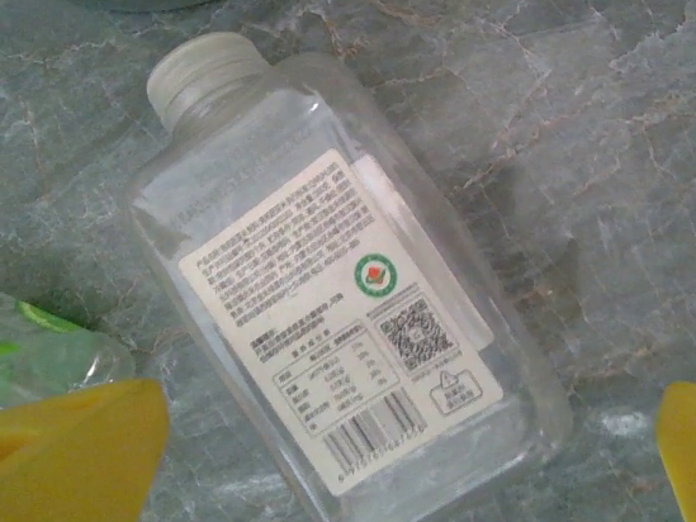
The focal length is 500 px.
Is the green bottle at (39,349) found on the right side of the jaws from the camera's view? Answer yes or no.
no
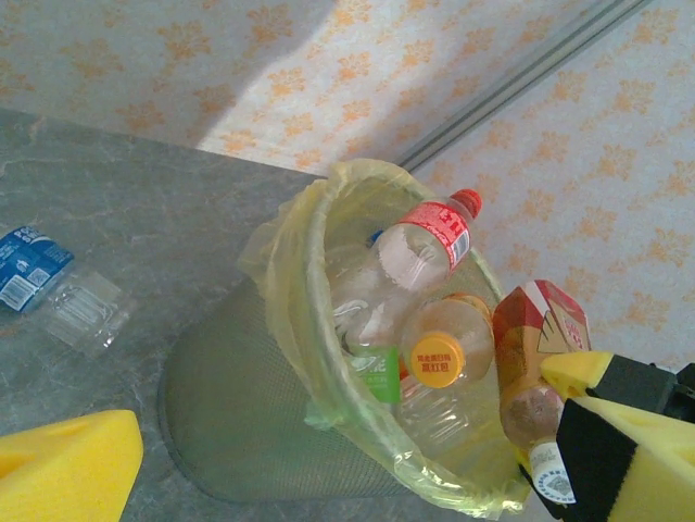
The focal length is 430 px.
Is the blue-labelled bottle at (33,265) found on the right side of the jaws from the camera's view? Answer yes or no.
no
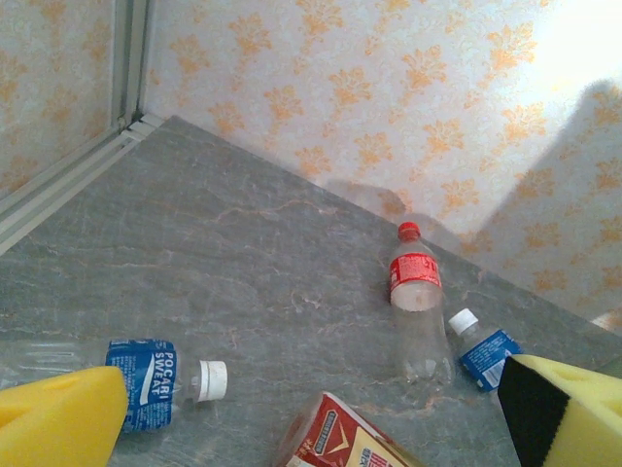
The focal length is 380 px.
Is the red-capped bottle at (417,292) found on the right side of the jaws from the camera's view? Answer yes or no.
yes
